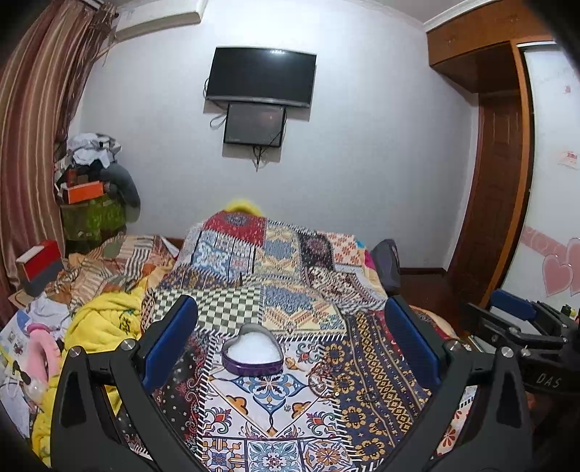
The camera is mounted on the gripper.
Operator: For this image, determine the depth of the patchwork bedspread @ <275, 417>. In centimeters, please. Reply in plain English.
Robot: About 22.9 centimetres.
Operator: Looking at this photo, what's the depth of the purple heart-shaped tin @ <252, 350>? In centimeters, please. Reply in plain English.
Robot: Around 33.5 centimetres.
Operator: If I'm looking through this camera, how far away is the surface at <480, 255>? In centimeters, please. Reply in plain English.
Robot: Maybe 152.5 centimetres.
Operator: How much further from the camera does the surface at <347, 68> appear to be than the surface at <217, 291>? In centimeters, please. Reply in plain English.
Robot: Something like 83.2 centimetres.
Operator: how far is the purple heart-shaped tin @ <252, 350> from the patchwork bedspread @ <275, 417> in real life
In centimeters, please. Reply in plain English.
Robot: About 12.8 centimetres.
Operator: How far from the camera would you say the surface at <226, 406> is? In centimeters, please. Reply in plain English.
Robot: Maybe 23.4 centimetres.
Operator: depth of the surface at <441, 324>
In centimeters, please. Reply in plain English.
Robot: Around 42.9 centimetres.
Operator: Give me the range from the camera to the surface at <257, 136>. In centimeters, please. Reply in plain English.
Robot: The surface at <257, 136> sits about 137.6 centimetres away.
